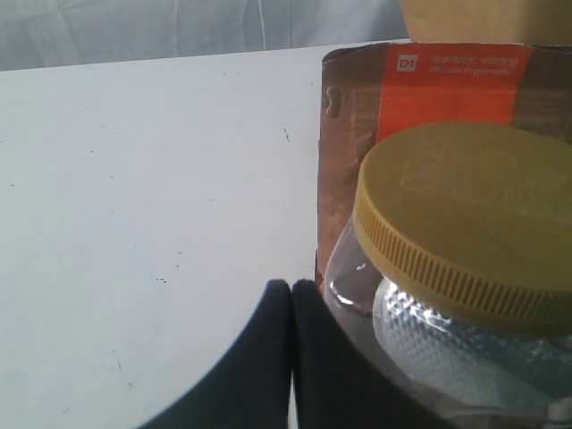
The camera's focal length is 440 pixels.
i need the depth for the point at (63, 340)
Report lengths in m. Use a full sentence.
The distance from the camera to the point at (63, 340) is 0.272 m.
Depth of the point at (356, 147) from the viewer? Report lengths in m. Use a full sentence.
In camera coordinates, the point at (356, 147) has a depth of 0.210 m.
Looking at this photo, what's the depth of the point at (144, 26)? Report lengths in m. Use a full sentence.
Looking through the camera, the point at (144, 26) is about 0.698 m away.
